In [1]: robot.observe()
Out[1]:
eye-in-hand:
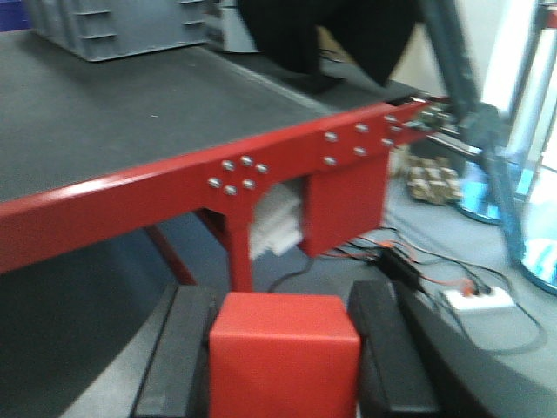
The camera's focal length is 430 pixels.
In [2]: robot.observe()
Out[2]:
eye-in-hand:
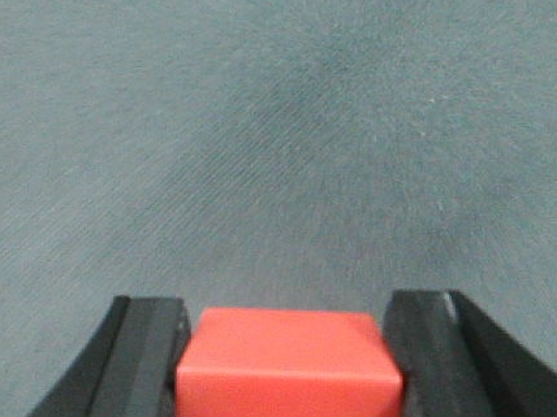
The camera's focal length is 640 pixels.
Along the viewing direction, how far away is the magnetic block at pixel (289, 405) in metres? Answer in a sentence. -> The camera depth at the magnetic block at pixel (289, 405) is 0.097 metres.
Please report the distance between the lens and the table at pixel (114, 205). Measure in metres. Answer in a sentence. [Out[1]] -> Looking through the camera, the table at pixel (114, 205) is about 0.666 metres away.
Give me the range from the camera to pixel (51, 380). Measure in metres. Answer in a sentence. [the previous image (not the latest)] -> From where the picture was taken, pixel (51, 380) is about 1.642 metres away.
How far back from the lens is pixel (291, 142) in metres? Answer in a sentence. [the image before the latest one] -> Judging by eye, pixel (291, 142) is 0.795 metres from the camera.
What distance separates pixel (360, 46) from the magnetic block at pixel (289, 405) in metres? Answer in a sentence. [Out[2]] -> distance from pixel (360, 46) to the magnetic block at pixel (289, 405) is roughly 0.217 metres
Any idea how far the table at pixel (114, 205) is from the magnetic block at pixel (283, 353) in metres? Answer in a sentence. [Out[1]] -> The 3D distance between the table at pixel (114, 205) and the magnetic block at pixel (283, 353) comes to 0.625 metres.
